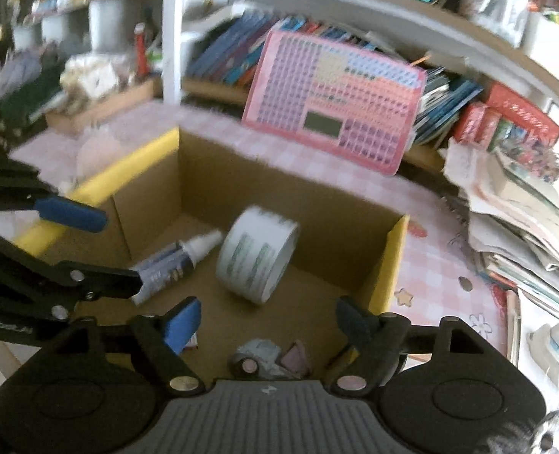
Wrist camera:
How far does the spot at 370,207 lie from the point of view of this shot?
Estimated at 22.9cm.

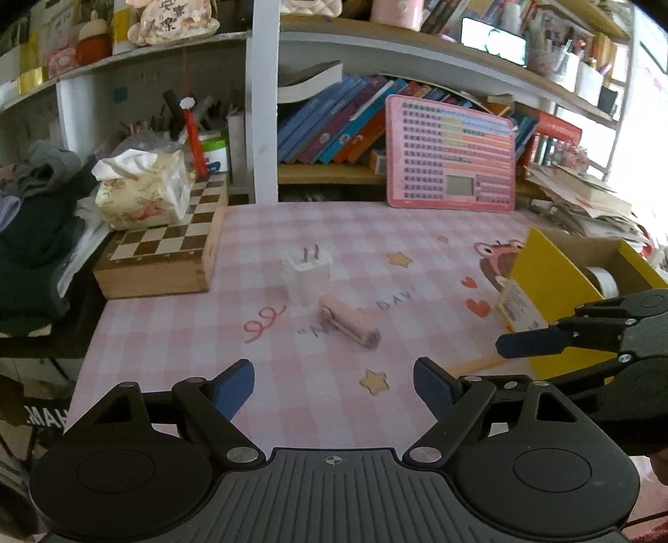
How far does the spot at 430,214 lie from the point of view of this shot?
Estimated at 54.4cm.

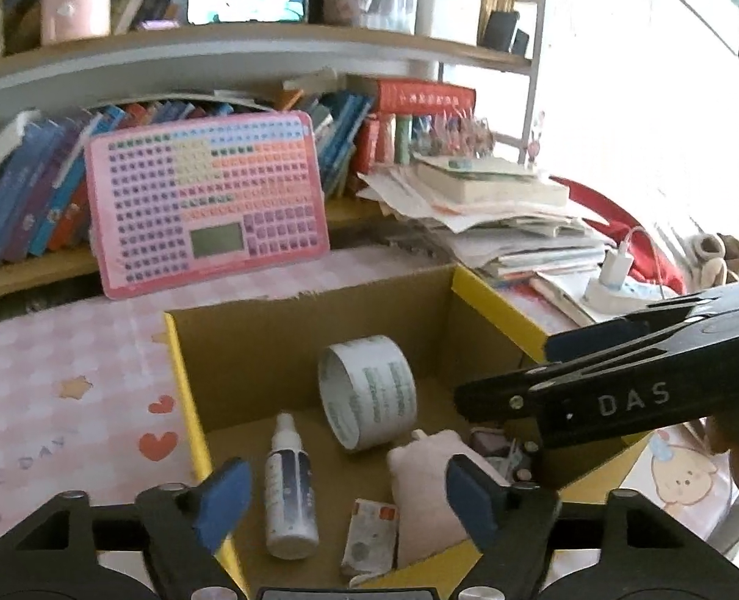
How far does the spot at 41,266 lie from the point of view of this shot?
Estimated at 50.9cm.

